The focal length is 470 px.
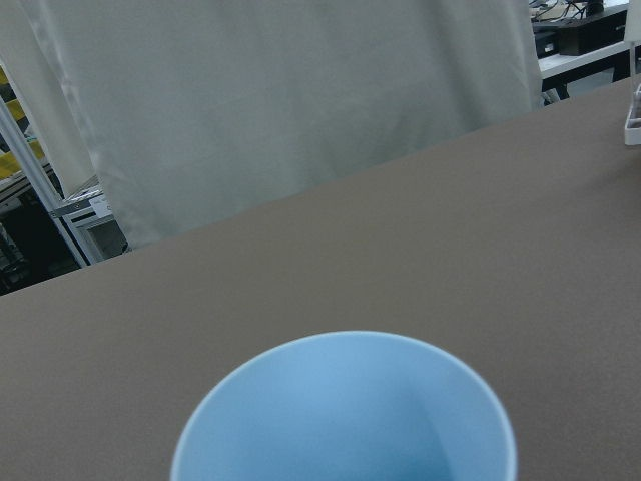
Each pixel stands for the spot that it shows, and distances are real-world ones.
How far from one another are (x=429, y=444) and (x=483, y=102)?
3.469 ft

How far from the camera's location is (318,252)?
0.391m

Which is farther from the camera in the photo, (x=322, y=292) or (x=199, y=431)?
(x=322, y=292)

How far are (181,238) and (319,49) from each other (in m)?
0.680

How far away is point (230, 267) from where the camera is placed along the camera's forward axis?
42.2cm

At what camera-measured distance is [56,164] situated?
1256 millimetres

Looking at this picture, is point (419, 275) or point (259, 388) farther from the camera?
point (419, 275)

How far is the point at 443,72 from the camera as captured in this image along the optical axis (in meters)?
1.063

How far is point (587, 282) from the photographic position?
0.827 ft

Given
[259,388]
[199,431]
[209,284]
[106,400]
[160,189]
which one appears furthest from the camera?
[160,189]

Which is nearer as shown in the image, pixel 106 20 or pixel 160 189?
pixel 106 20

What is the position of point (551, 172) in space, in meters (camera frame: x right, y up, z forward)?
(0.189, 0.058, 0.381)

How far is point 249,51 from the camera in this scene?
1022 mm

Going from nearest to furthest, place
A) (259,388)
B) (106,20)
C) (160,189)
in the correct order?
1. (259,388)
2. (106,20)
3. (160,189)

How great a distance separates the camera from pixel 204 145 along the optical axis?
1084 mm

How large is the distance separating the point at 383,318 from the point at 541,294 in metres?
0.089

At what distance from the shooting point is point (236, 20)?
999 millimetres

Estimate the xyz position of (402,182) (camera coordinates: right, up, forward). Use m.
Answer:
(0.081, 0.061, 0.468)

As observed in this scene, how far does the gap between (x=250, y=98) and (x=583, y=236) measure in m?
0.892

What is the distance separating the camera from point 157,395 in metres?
0.287

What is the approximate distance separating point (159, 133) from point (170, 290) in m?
0.749

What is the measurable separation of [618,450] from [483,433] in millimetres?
76

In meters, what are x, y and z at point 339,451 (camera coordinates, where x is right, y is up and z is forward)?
(0.006, -0.075, 0.167)
